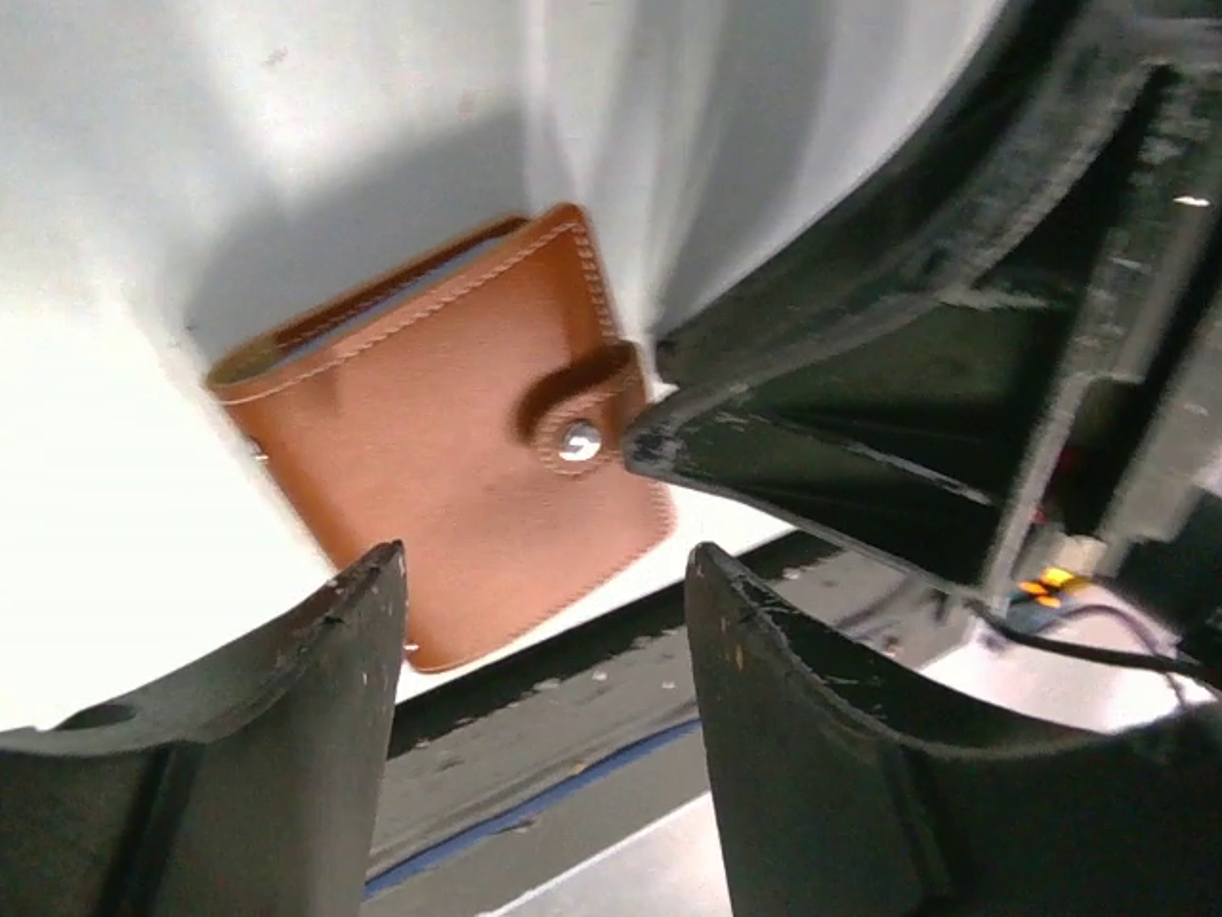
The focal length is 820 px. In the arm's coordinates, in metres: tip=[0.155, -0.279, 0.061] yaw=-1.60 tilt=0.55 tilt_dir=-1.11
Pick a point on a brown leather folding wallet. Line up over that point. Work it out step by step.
Brown leather folding wallet: pixel (438, 400)
Spot straight below the gripper: (456, 451)
Gap right in the picture ≈ -0.002 m
Gap up in the picture ≈ 0.014 m
Picture right, in the arm's axes = (cos(yaw), sin(yaw)) = (cos(-1.60), sin(-1.60)) = (-0.029, -1.000)
Picture up, in the arm's axes = (-sin(yaw), cos(yaw)) = (1.000, -0.029)
Move = gap right × picture right + gap up × picture up = -0.002 × (-0.029, -1.000) + 0.014 × (1.000, -0.029) = (0.014, 0.002) m
New position = tip + move = (0.155, -0.279) + (0.014, 0.002) = (0.169, -0.277) m
Length of the move = √(0.014² + 0.002²) = 0.014 m
Lined up already (within 0.02 m)? 0.014 < 0.02, so yes
